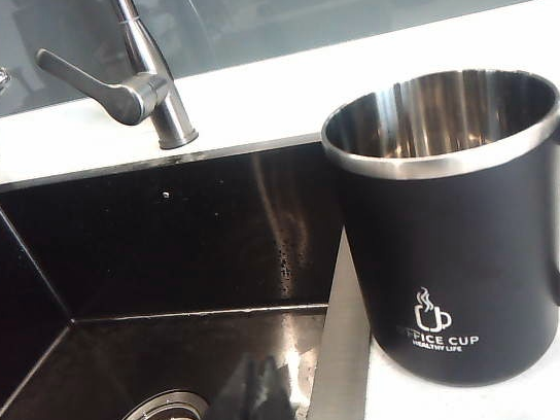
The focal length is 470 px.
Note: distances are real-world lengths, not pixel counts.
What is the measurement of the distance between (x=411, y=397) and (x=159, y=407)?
378 millimetres

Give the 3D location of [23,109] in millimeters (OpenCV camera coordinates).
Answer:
(-357, -140, 670)

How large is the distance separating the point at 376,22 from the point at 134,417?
496mm

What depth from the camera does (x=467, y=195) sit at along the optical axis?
0.139 m

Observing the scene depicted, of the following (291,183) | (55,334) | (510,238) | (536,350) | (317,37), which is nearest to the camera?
(510,238)

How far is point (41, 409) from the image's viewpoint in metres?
0.541

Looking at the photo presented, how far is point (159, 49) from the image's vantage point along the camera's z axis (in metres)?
0.525

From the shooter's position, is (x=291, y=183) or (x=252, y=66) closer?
(x=291, y=183)

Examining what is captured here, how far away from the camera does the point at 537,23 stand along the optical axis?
461 millimetres

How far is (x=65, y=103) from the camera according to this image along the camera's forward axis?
646 millimetres

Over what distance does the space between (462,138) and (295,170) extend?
26.5 cm

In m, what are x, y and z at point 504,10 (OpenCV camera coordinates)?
(0.233, -0.206, 0.470)

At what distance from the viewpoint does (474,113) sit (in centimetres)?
19.1

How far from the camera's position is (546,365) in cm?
19.0

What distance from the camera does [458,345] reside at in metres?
0.174

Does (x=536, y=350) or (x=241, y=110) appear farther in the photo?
(x=241, y=110)

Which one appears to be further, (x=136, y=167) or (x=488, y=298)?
(x=136, y=167)

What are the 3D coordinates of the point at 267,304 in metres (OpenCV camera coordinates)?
(-0.015, 0.111, 0.557)

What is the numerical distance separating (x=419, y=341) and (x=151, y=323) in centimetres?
48.7

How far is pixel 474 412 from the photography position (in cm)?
18.2

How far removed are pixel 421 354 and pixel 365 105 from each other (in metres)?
0.103

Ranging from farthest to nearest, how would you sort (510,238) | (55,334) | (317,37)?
(55,334) → (317,37) → (510,238)

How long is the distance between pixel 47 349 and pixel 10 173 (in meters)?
0.232
